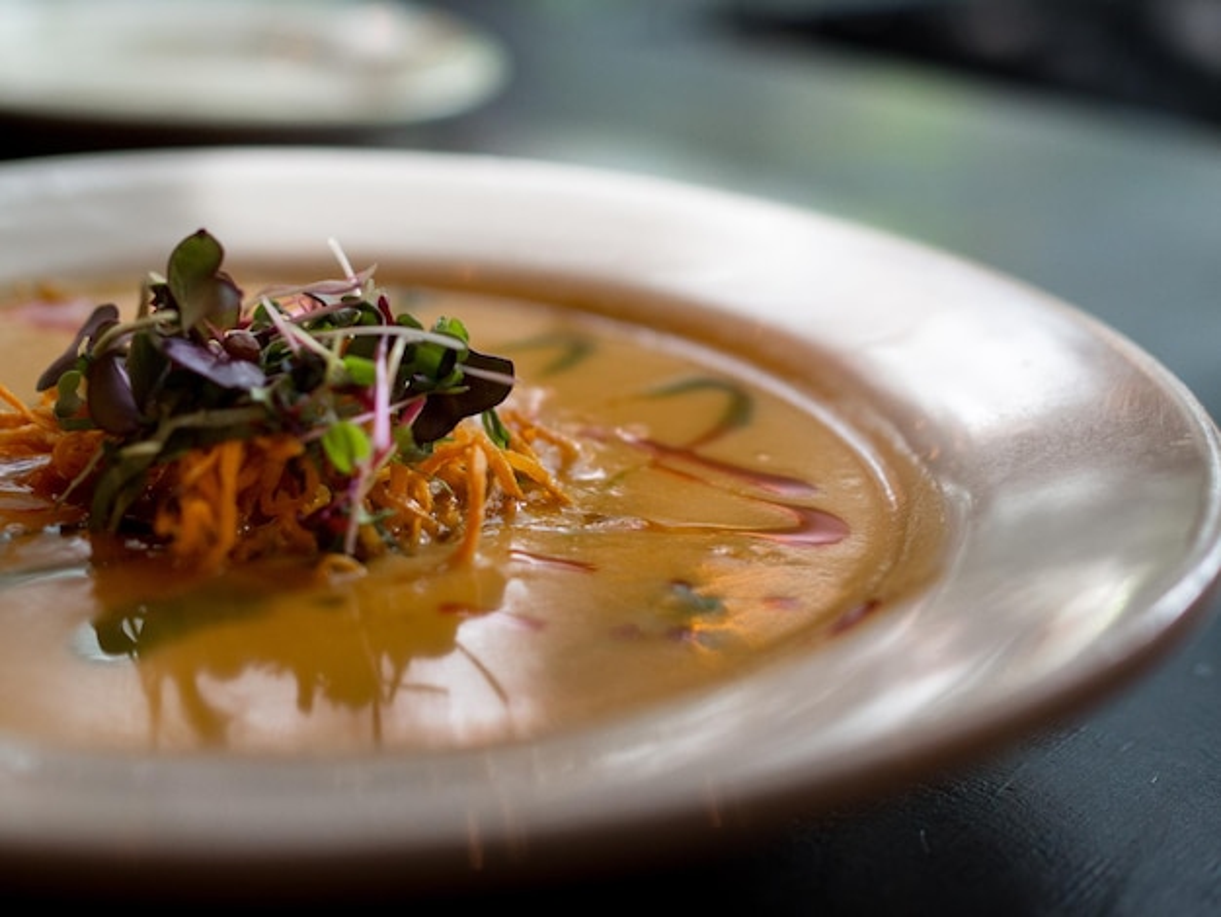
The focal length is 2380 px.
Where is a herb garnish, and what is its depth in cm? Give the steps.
Pixel: (264, 381)
Endpoints: (38, 385), (510, 377)
Apparent size = √((510 - 38)² + (385 - 377)²) = 472 px
Real size ≈ 6.2 cm
Distance = focal length · real size / apparent size = 2380 · 6.2 / 472 = 31.3 cm
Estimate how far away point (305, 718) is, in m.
0.269
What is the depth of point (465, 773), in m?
0.245
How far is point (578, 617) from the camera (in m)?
0.295
